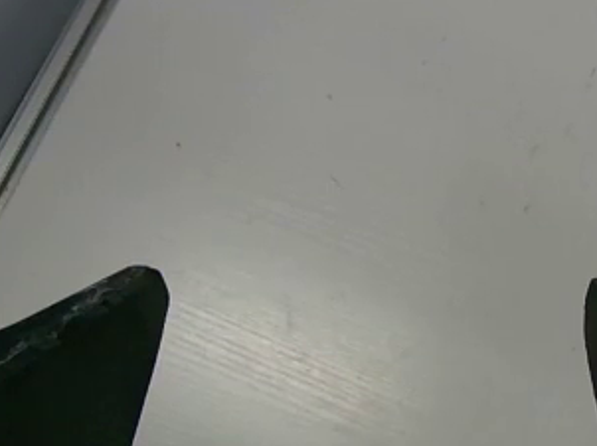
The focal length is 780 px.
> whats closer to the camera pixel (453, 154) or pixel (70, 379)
pixel (70, 379)
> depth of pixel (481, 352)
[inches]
17.2
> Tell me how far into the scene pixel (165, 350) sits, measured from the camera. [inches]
17.6
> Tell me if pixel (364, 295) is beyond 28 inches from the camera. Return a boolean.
False
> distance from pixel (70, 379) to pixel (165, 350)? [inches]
13.2
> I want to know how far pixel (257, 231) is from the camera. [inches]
18.3
